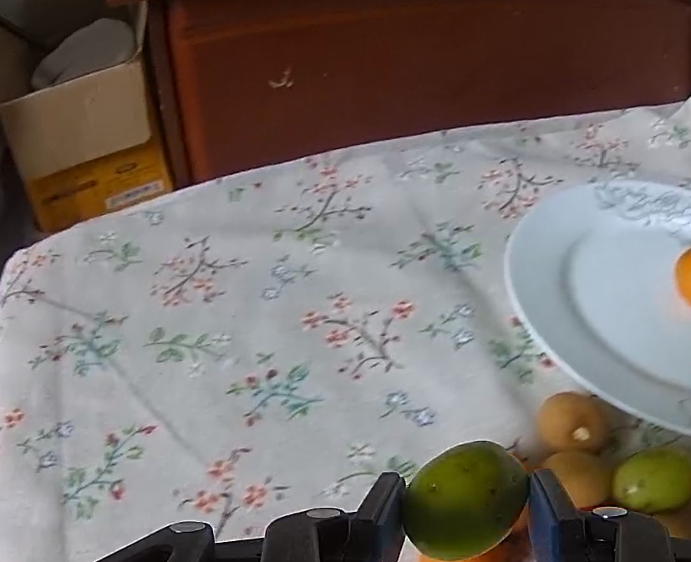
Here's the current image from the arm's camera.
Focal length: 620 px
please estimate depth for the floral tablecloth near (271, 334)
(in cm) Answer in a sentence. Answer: The picture puts the floral tablecloth near (271, 334) at a depth of 30.2 cm.
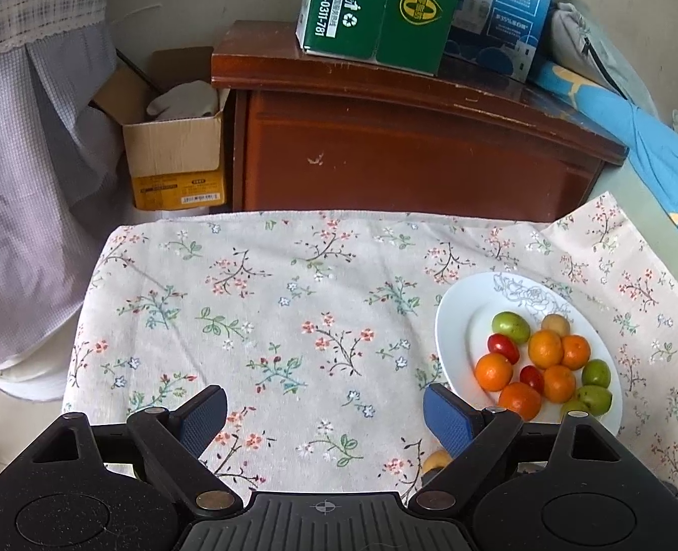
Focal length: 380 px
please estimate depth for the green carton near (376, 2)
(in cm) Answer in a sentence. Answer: The picture puts the green carton near (376, 2) at a depth of 23.2 cm.
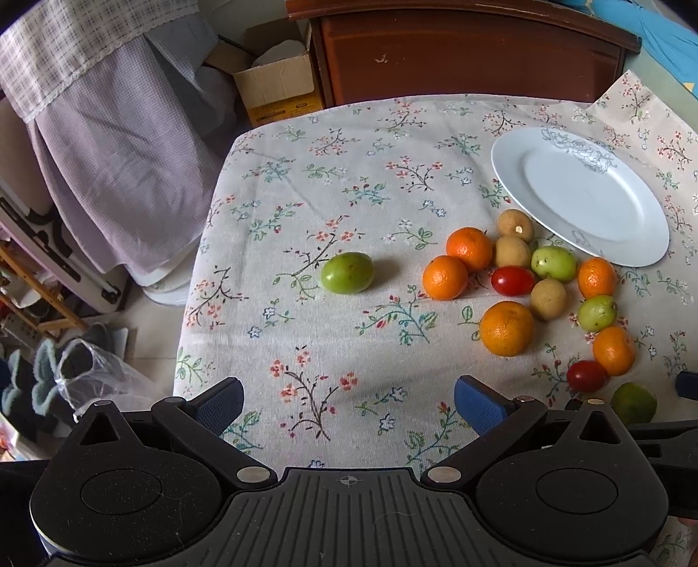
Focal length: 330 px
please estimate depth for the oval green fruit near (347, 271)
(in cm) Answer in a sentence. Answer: The picture puts the oval green fruit near (347, 271) at a depth of 20.1 cm.
